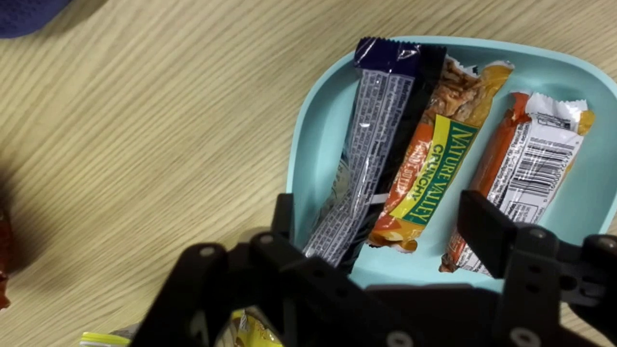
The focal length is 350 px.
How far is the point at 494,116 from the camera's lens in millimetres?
211

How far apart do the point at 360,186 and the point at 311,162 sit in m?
0.05

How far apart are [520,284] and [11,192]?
35.5 cm

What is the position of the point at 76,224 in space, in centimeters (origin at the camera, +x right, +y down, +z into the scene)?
(-19.3, 4.5, 28.9)

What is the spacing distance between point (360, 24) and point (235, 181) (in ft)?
0.44

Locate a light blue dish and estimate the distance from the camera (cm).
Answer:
(301,145), 21.4 cm

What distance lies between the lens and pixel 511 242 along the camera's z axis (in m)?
0.12

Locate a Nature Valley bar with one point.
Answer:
(435, 159)

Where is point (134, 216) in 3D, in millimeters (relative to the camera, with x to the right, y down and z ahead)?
(-140, 37, 278)

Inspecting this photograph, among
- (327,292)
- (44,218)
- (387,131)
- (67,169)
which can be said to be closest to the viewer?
(327,292)

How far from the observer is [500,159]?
196 mm

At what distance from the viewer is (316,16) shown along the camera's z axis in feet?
0.68

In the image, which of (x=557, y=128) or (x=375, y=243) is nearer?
(x=557, y=128)

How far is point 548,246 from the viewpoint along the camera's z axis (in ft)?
0.35

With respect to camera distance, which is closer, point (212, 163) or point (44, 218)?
point (212, 163)

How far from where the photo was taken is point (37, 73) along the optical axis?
0.24 m

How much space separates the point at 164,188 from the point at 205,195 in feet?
0.10

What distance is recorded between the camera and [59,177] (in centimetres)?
27.3

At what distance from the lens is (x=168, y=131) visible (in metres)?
0.25
